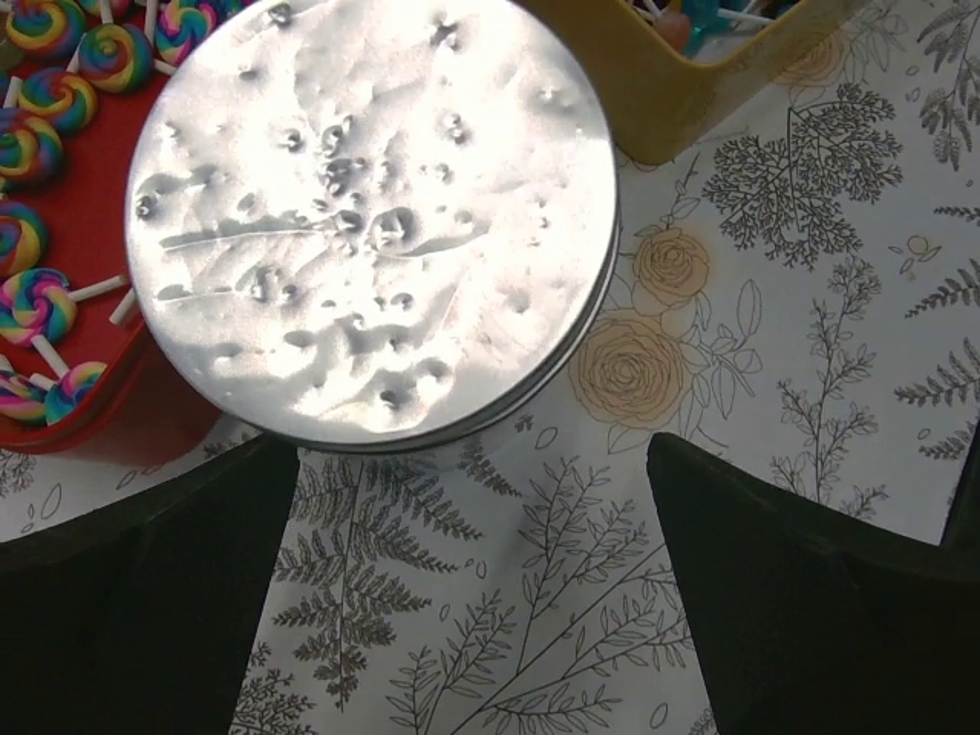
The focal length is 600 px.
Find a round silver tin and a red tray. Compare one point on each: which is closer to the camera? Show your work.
Round silver tin: pixel (372, 230), depth: about 9.7 cm
Red tray: pixel (141, 417), depth: about 15.6 cm
Depths: 9.7 < 15.6
Closer to the camera: round silver tin
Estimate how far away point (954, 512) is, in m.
0.193
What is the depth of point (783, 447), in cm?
19.6
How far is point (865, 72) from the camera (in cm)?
22.6
